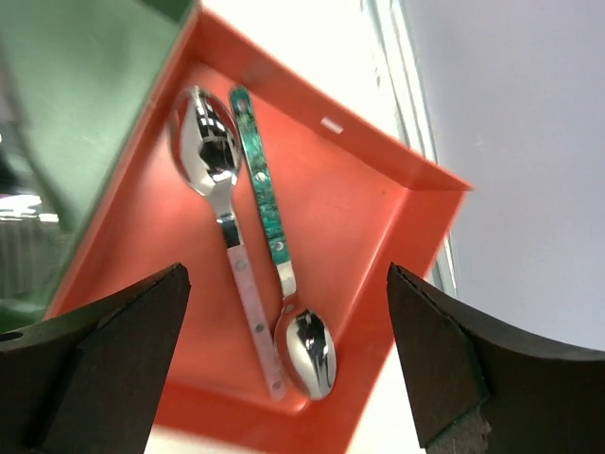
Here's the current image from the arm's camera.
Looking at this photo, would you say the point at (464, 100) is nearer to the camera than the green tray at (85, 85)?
no
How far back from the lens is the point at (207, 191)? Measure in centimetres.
22.7 centimetres
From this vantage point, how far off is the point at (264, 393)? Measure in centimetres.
26.4 centimetres
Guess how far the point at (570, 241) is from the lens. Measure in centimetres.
24.7 centimetres
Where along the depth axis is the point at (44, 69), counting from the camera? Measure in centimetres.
19.9 centimetres
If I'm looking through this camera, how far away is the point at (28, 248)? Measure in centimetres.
20.5 centimetres
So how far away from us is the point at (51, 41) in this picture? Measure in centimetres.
19.8 centimetres
